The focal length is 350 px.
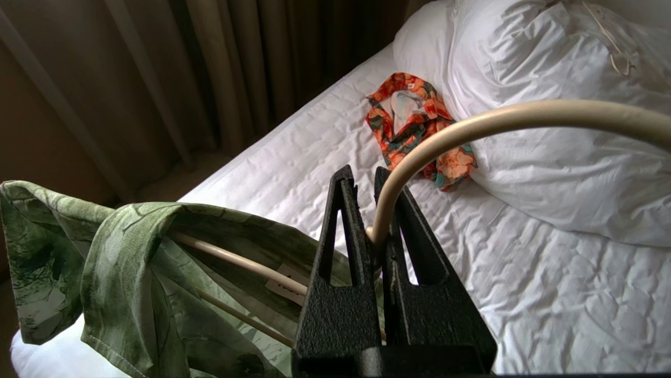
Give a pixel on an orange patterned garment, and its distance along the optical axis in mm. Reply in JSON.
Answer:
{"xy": [414, 125], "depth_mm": 972}

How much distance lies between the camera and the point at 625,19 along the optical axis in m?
0.973

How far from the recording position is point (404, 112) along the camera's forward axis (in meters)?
1.064

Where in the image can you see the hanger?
(505, 117)

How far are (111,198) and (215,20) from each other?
3.667 feet

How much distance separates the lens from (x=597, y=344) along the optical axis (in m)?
0.728

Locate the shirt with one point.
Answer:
(128, 249)

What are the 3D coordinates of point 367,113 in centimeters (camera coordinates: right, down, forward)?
(10.8, -25.1, 115.6)

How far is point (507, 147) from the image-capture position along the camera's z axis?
2.942 ft

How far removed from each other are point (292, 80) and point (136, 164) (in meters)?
0.965

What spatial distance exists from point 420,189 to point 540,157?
12.20 inches

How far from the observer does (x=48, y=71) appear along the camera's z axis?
138.5cm

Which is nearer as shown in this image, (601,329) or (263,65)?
(601,329)

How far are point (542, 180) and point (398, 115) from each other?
1.459 ft

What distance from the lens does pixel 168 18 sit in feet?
5.068

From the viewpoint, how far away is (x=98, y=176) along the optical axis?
70.31 inches

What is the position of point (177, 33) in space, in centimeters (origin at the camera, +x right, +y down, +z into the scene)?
(-72.9, -71.6, 160.6)

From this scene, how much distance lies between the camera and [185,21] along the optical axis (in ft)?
5.314

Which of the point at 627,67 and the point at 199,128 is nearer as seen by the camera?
the point at 627,67

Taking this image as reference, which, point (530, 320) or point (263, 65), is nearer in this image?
point (530, 320)
